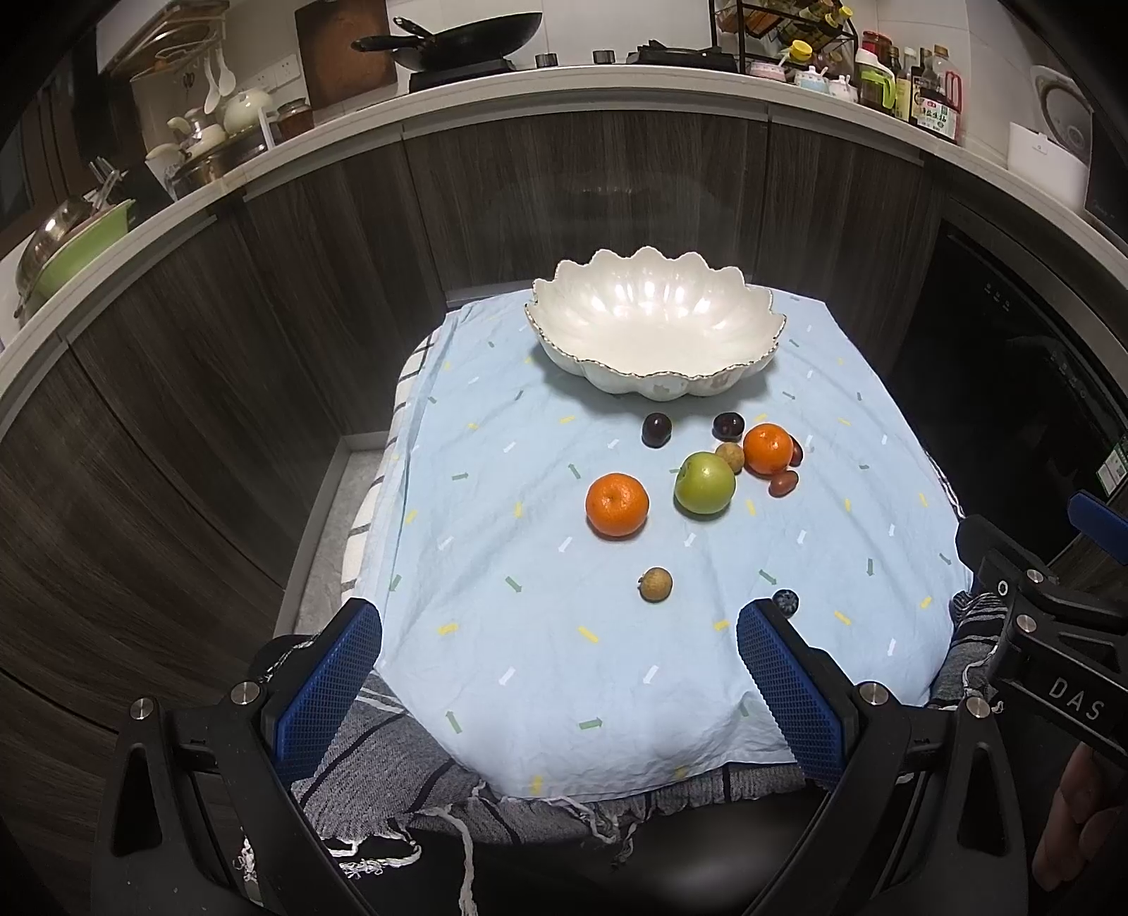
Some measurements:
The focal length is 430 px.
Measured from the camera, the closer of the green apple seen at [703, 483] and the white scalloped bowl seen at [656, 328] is the green apple.
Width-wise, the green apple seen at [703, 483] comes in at 5 cm.
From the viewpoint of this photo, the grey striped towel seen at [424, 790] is 19 cm away.
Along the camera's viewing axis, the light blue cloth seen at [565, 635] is 29 cm out.
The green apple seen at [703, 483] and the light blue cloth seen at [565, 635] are 15 cm apart.
